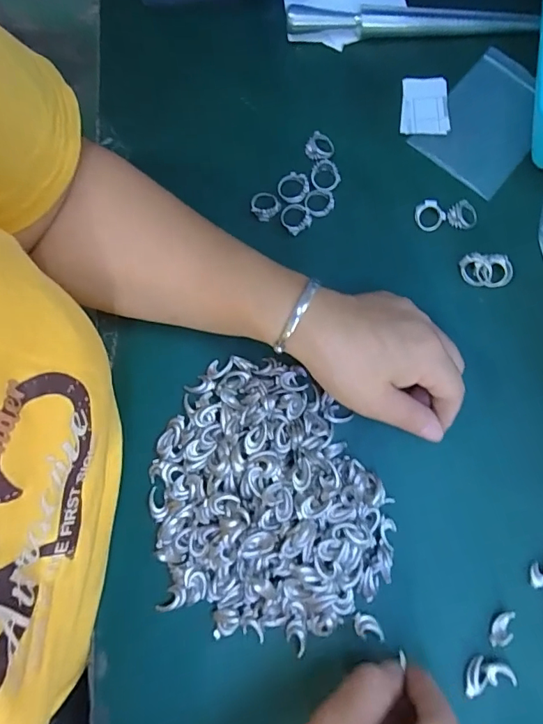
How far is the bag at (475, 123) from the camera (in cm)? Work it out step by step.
Edge pixels: (528, 72), (447, 173)
Real size ≈ 10.7 cm
Size in the image = √((528 - 447)² + (173 - 72)²) = 129 px
Focal length ≈ 450 px
Distance from the camera = focal length × real size / size in the image = 450 × 10.7 / 129 = 37.3 cm
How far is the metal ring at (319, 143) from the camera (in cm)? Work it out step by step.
Edge pixels: (317, 130), (317, 161)
Real size ≈ 2.4 cm
Size in the image = 161 - 130 = 31 px
Distance from the camera = focal length × real size / size in the image = 450 × 2.4 / 31 = 34.8 cm
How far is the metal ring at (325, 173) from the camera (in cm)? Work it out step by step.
Edge pixels: (325, 159), (325, 191)
Real size ≈ 2.5 cm
Size in the image = 191 - 159 = 32 px
Distance from the camera = focal length × real size / size in the image = 450 × 2.5 / 32 = 35.2 cm
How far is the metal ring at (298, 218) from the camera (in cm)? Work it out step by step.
Edge pixels: (286, 205), (303, 231)
Real size ≈ 2.3 cm
Size in the image = √((303 - 286)² + (231 - 205)²) = 31 px
Distance from the camera = focal length × real size / size in the image = 450 × 2.3 / 31 = 33.4 cm
